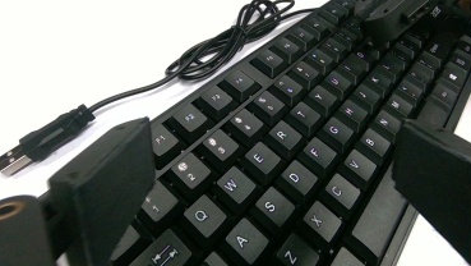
If this photo were printed as a transparency, would the USB plug @ <45, 140> appear on the left or right when viewed face-up? Answer: left
Would the USB plug @ <45, 140> sit on the left once the photo is rotated through 180 degrees? Answer: no
